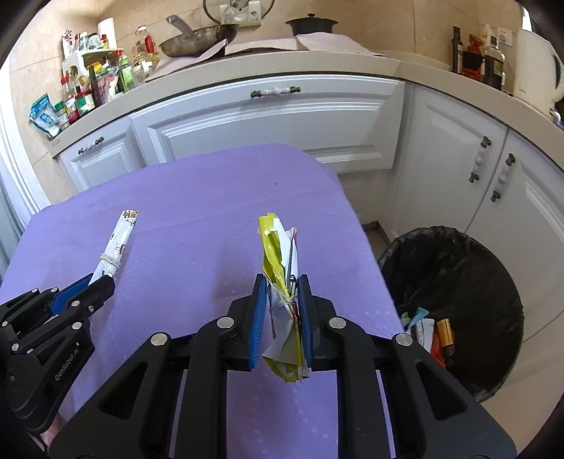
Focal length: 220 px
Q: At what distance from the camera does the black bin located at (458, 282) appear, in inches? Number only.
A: 10.9
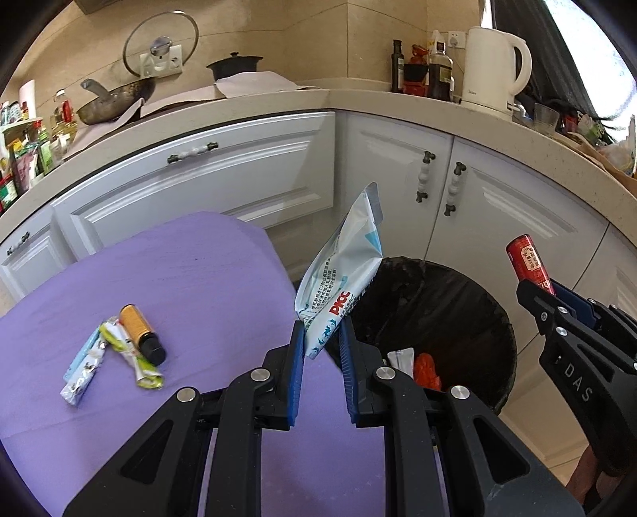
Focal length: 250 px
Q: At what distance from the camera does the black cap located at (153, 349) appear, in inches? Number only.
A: 6.1
